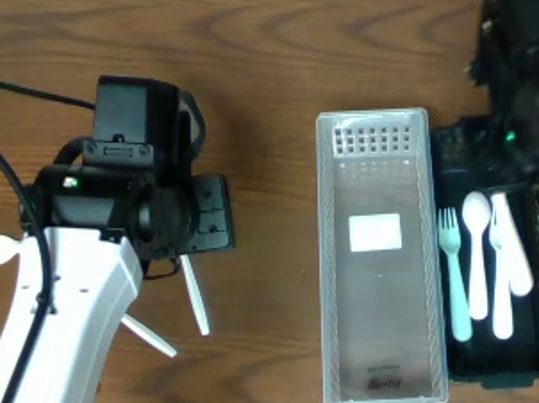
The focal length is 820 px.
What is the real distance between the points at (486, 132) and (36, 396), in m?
0.44
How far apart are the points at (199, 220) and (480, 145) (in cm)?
25.3
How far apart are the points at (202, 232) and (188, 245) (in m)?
0.02
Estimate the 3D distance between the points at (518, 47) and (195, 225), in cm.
30.2
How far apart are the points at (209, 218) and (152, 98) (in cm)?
13.7
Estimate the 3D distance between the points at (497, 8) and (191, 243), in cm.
31.9
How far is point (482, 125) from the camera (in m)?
0.72
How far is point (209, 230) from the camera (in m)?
0.70
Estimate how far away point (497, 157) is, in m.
0.72
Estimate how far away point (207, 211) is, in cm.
70.1
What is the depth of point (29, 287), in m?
0.48
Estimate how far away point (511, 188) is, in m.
0.73
